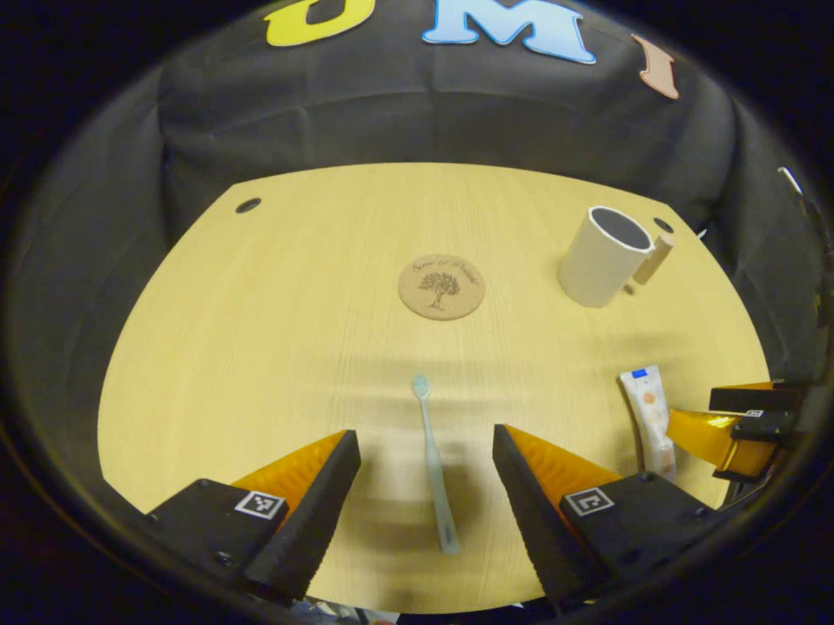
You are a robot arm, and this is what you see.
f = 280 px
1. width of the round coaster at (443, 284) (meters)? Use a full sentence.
The physical width of the round coaster at (443, 284) comes out to 0.091 m.
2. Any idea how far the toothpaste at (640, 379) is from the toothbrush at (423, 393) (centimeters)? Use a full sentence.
The Euclidean distance from the toothpaste at (640, 379) to the toothbrush at (423, 393) measures 20.9 cm.
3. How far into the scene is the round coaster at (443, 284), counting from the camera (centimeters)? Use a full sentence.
The round coaster at (443, 284) has a depth from the camera of 28.7 cm.
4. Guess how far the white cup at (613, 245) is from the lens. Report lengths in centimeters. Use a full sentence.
From the lens, the white cup at (613, 245) is about 20.7 cm away.
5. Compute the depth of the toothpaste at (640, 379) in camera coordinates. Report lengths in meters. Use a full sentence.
Measured from the camera, the toothpaste at (640, 379) is 0.200 m away.
